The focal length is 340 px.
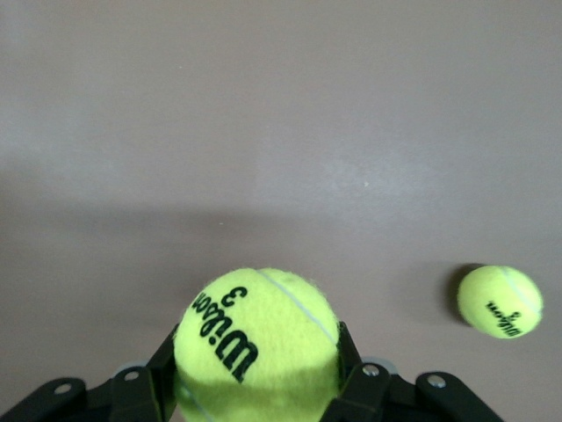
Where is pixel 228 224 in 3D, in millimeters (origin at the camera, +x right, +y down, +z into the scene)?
(-58, 13, 361)

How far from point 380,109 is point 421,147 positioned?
0.188 ft

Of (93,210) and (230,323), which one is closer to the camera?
(230,323)

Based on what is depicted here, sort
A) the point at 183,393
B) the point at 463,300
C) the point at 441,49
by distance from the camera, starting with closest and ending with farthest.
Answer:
the point at 183,393, the point at 463,300, the point at 441,49

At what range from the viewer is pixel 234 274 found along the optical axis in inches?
6.18

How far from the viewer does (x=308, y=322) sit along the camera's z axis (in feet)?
0.44

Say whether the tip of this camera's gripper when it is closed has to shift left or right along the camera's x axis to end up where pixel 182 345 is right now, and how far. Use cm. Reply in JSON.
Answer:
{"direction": "left", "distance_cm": 2.9}

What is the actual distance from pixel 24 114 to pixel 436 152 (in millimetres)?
441

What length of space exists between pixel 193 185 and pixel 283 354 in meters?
0.27

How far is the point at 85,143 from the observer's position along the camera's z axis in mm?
362

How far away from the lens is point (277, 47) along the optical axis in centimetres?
35.3

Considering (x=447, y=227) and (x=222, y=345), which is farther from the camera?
(x=447, y=227)

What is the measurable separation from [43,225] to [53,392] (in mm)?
331

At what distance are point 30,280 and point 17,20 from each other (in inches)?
10.97

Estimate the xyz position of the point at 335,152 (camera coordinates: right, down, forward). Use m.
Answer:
(0.054, -0.062, 0.355)

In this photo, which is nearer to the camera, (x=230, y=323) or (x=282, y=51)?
(x=230, y=323)

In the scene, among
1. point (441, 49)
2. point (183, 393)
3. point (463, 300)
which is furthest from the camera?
point (441, 49)

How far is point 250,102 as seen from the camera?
356mm

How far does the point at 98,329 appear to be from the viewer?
368mm

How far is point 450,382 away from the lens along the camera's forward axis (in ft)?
0.33

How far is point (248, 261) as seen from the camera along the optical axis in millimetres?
361

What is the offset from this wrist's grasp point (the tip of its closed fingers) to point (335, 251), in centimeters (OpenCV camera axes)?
(6.5, -1.9, 19.4)

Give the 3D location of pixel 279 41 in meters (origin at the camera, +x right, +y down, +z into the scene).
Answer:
(-0.004, -0.178, 0.352)

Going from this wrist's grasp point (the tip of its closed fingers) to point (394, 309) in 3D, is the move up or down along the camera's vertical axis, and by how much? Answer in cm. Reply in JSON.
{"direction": "down", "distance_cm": 4.2}

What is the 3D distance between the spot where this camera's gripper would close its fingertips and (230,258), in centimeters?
20.3

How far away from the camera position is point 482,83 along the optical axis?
0.35 m

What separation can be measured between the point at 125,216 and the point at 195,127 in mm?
121
